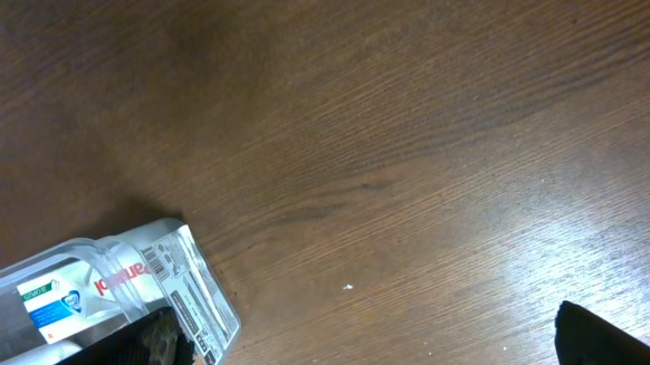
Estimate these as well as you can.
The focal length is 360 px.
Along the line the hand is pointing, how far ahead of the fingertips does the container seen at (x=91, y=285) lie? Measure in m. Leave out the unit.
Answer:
0.137
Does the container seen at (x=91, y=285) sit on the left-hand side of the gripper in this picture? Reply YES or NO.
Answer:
YES
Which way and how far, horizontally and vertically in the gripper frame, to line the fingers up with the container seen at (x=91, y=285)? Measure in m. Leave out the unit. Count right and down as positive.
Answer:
-0.192, 0.097
